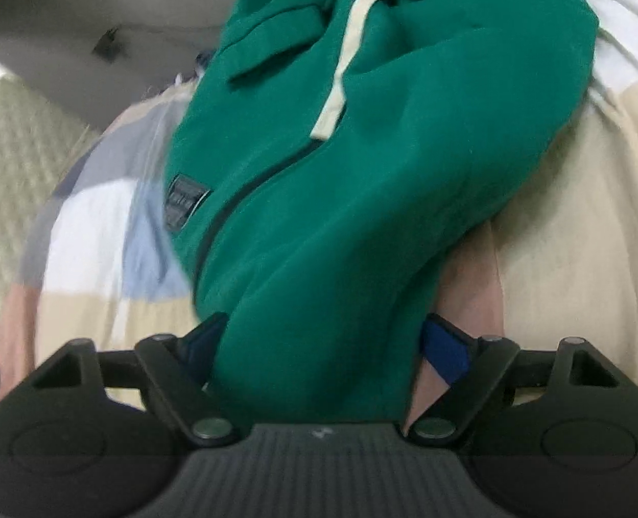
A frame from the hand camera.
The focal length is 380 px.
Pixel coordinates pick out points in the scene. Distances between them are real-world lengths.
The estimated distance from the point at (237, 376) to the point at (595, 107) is 19.4 centimetres.
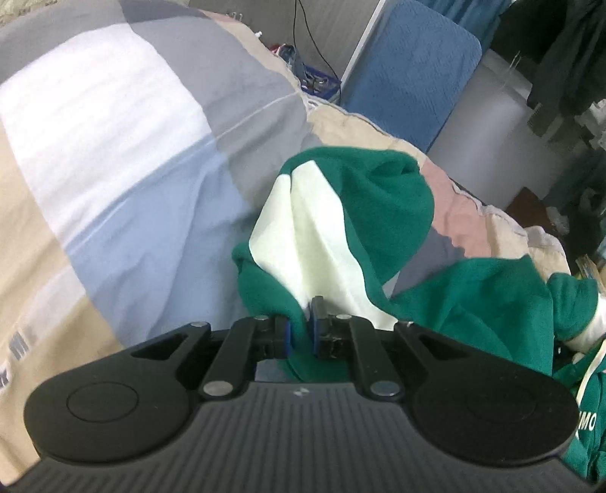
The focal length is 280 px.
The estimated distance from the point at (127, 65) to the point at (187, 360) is 24.8 centimetres.
